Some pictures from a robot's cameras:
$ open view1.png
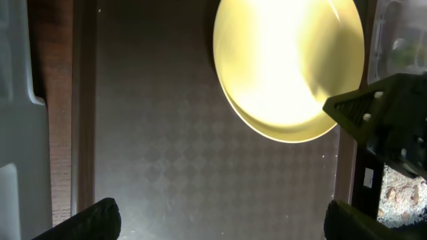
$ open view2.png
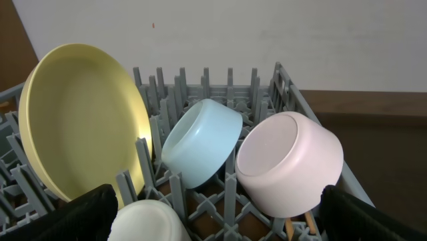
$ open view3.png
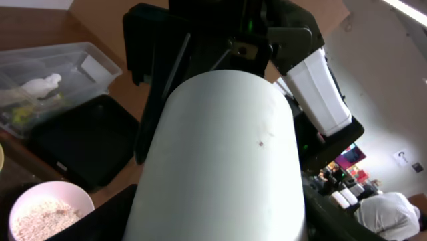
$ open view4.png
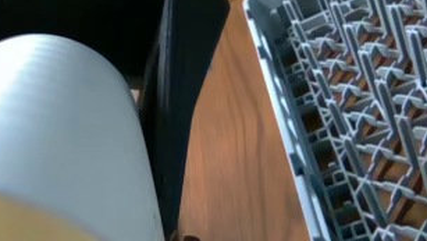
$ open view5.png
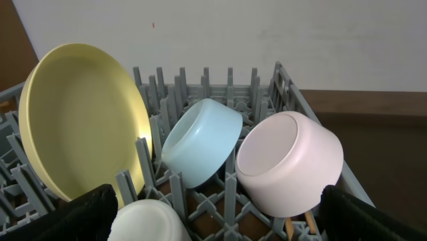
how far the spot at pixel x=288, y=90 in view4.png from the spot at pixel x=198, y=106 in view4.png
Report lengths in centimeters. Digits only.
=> 16.6
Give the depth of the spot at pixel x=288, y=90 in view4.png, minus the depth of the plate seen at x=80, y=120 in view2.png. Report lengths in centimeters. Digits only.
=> 39.0
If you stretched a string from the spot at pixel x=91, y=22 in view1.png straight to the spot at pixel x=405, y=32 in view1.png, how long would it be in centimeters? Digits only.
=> 33.6
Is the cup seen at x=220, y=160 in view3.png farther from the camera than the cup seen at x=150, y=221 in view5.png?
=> no
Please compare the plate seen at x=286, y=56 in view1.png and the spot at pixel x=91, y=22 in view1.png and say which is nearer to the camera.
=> spot at pixel x=91, y=22 in view1.png
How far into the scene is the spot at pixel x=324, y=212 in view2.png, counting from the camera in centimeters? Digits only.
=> 9.3
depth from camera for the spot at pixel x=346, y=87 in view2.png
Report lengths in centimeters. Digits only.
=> 58.7
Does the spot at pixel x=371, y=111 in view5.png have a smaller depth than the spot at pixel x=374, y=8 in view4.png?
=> yes
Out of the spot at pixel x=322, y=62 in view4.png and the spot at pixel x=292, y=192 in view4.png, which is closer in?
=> spot at pixel x=292, y=192 in view4.png
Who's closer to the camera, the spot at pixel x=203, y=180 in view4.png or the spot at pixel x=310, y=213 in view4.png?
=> spot at pixel x=310, y=213 in view4.png
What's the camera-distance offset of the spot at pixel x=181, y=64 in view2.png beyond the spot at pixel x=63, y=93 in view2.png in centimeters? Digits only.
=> 37.2
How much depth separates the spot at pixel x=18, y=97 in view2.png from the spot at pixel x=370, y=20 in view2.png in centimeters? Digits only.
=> 13.0
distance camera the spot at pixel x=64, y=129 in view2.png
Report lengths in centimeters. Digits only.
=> 21.3
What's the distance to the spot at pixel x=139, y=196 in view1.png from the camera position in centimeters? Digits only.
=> 22.1
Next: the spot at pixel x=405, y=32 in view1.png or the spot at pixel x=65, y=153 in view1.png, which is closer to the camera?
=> spot at pixel x=65, y=153 in view1.png
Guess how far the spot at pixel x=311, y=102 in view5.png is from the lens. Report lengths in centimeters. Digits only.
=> 53.2
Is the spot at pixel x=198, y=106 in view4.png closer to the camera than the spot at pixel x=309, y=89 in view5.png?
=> no
